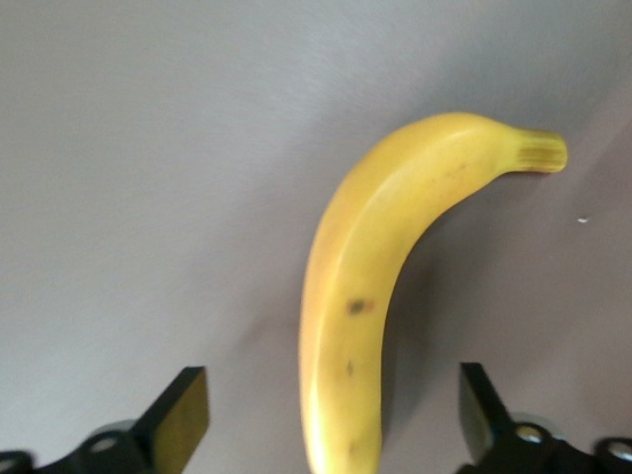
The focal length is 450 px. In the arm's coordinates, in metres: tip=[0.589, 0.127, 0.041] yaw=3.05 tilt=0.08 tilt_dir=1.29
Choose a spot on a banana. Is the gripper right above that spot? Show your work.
Banana: at (372, 295)
Where the gripper would land: (337, 365)
Error right in the image ~ 0.014 m
Error up in the image ~ 0.028 m
Image right, in the arm's axes = (cos(yaw), sin(yaw)) = (cos(3.05), sin(3.05)) = (-0.996, 0.091)
Image up, in the arm's axes = (-sin(yaw), cos(yaw)) = (-0.091, -0.996)
Move = error right * image right + error up * image up = 0.014 * (-0.996, 0.091) + 0.028 * (-0.091, -0.996) = (-0.016, -0.027) m
New position = tip + move = (0.589, 0.127) + (-0.016, -0.027) = (0.573, 0.100) m
Distance to move = sqrt((-0.016)**2 + (-0.027)**2) = 0.031 m
Lined up (within 0.02 m)? 0.031 >= 0.02, so no
